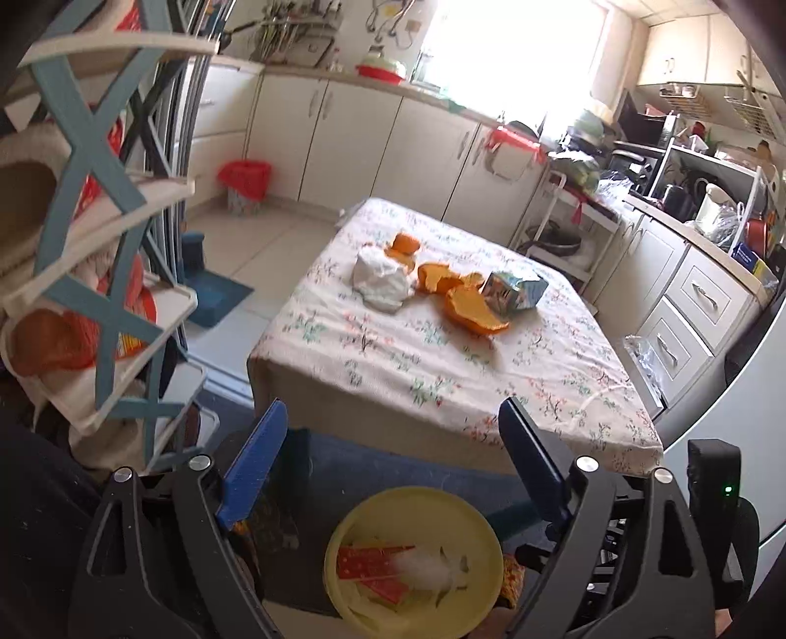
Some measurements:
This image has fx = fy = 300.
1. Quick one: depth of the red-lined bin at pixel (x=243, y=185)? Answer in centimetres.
119.5 cm
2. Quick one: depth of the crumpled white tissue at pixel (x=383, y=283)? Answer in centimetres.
32.9 cm
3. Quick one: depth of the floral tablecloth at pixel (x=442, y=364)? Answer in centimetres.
27.6 cm
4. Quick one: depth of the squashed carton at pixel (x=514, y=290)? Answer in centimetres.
37.0 cm
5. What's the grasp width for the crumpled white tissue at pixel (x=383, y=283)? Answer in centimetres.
7.3 cm
